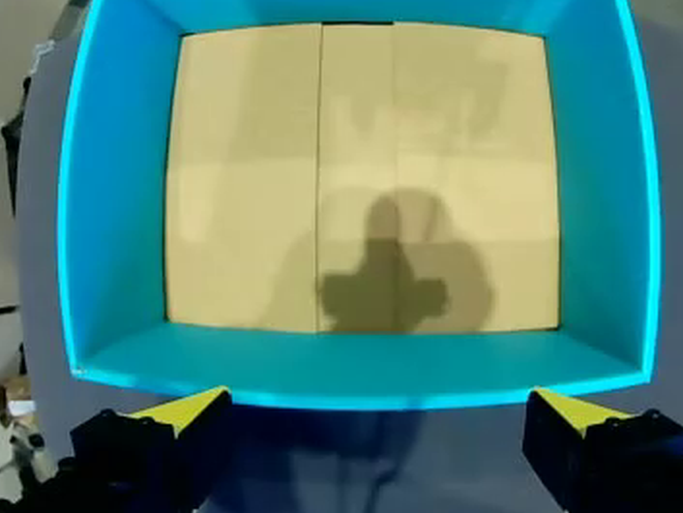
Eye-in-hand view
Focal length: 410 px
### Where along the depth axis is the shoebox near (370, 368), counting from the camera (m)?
It's 0.253 metres away.

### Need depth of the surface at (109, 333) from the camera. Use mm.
It's roughly 267 millimetres from the lens.

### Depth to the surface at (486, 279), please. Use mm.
It's roughly 330 millimetres from the lens.

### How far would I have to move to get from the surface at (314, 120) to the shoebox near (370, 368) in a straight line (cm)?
The distance is about 21.0 centimetres.

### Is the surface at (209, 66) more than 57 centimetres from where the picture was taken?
no

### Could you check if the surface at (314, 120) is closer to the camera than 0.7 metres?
yes

